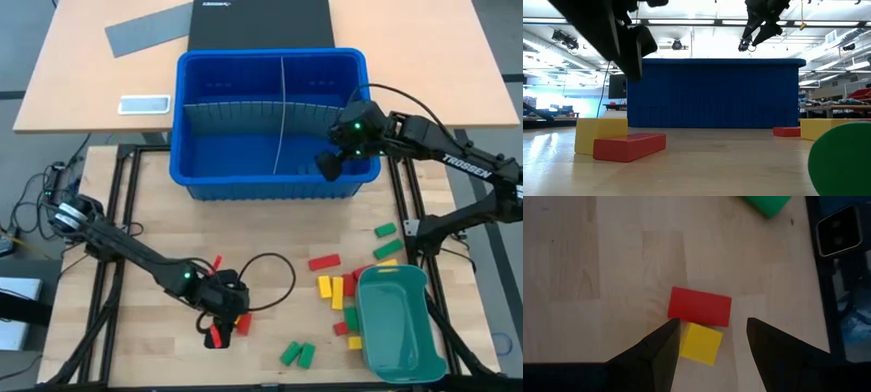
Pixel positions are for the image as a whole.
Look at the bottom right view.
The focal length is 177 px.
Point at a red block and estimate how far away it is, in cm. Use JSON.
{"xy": [700, 306], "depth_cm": 17.2}
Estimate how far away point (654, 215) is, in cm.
19.1
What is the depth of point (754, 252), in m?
0.207
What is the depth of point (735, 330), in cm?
19.1
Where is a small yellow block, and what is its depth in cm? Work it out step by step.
Pixel: (701, 343)
Endpoints: (695, 360), (705, 327)
Apparent size = sqrt((705 - 695)^2 + (360 - 327)^2) = 34 px
True size ≈ 3.0 cm
Depth = focal length * true size / apparent size = 177 * 3.0 / 34 = 15.6 cm
